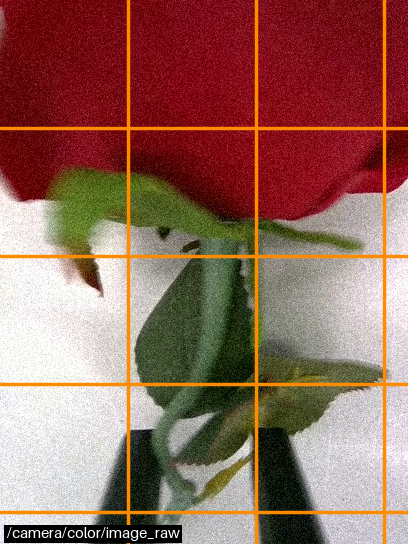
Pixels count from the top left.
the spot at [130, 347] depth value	11.5 centimeters
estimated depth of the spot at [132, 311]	11.2 centimeters
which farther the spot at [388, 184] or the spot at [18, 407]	the spot at [18, 407]
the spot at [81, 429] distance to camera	12.5 centimeters
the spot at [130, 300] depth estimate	11.1 centimeters
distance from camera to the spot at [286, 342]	10.8 centimeters
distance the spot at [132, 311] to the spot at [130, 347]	1.3 centimeters
